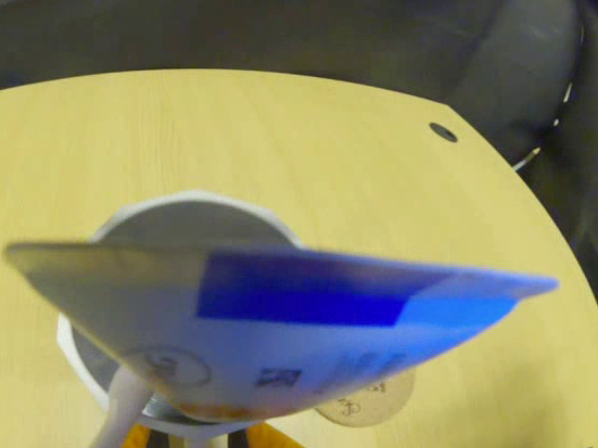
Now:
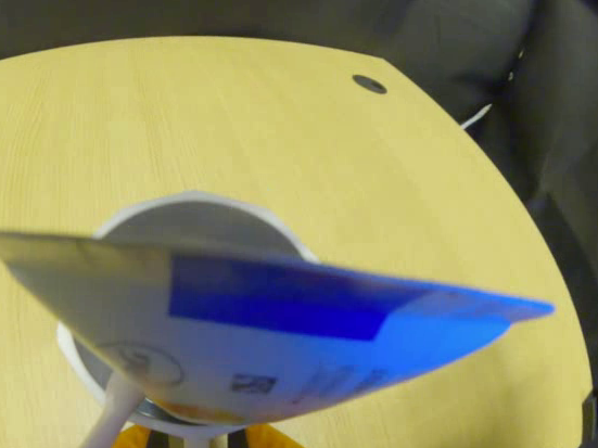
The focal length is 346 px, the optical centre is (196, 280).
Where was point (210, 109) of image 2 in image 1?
[329, 148]
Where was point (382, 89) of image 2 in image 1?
[452, 136]
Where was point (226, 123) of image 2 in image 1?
[346, 163]
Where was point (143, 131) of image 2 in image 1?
[282, 163]
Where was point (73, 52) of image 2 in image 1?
[183, 77]
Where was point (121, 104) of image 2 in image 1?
[252, 135]
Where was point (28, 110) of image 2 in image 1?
[161, 127]
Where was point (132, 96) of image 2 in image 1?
[260, 128]
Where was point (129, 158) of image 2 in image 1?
[277, 188]
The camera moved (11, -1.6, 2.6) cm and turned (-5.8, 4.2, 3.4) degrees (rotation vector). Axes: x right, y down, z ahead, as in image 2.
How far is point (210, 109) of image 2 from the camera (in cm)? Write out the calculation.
Match in image 1: (329, 148)
Lens distortion: too large to triangulate
Estimated depth ≈ 34.1 cm
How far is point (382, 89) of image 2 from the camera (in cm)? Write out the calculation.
Match in image 1: (452, 136)
Lens distortion: too large to triangulate
Estimated depth ≈ 42.2 cm
